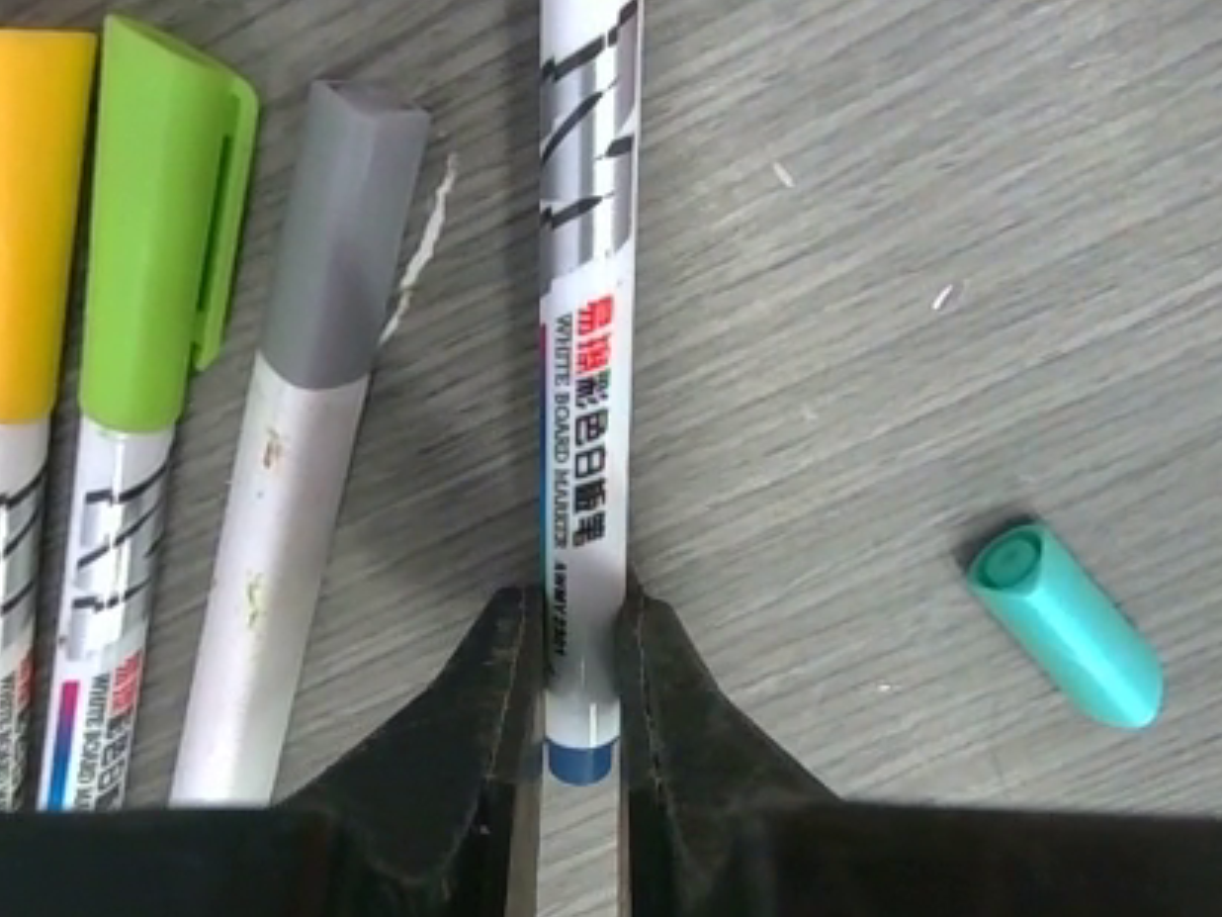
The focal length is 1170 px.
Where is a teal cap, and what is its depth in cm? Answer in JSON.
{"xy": [1033, 583], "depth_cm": 14.4}
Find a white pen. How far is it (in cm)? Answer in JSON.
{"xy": [360, 158], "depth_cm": 11.4}
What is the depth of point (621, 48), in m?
0.110
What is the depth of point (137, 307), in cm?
12.1
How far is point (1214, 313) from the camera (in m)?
0.140
